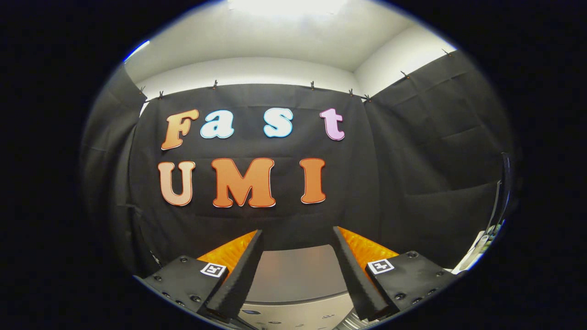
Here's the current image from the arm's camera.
Looking through the camera, pixel (169, 161) is about 716 millimetres away.
Of pixel (342, 210) and pixel (191, 180), the one in front from the camera's view is pixel (191, 180).
Judging by eye, pixel (379, 207) is 973 millimetres from the camera.
Looking at pixel (332, 87) and pixel (259, 186), the one further back is pixel (332, 87).
